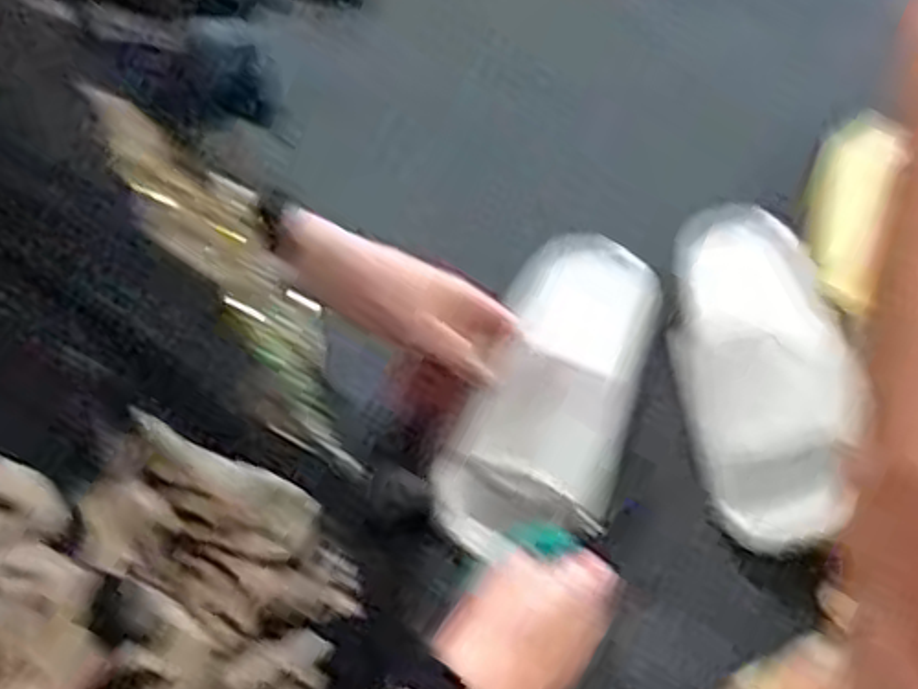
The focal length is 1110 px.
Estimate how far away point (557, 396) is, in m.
0.746
